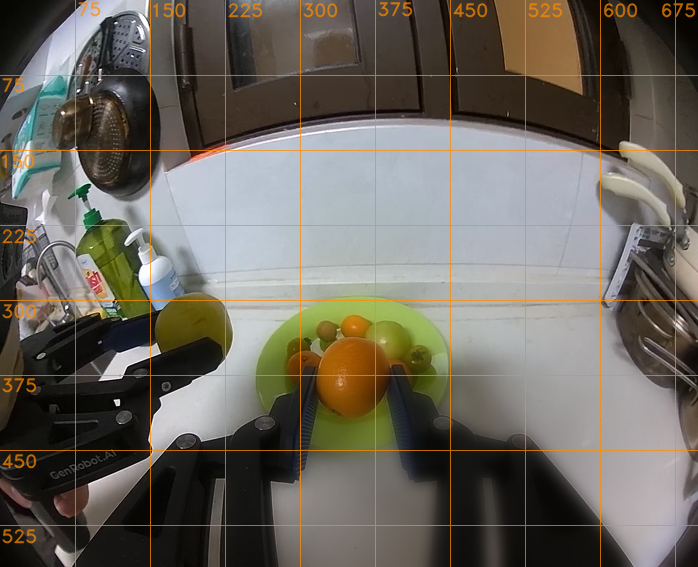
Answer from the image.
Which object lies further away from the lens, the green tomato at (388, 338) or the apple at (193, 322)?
the green tomato
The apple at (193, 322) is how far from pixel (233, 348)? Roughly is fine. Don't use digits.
twenty-four centimetres
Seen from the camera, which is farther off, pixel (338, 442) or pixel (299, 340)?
pixel (299, 340)
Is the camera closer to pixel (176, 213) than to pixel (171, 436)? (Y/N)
N
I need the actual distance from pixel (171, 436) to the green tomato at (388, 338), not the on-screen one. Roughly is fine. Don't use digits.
twenty-nine centimetres
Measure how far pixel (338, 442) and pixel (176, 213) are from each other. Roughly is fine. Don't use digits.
thirty-nine centimetres
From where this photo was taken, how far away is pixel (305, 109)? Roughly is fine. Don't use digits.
thirty centimetres
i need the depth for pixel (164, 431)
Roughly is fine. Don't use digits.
twenty-four centimetres
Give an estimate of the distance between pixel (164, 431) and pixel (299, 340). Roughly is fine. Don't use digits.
twenty-two centimetres
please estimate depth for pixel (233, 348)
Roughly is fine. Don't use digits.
thirty-five centimetres
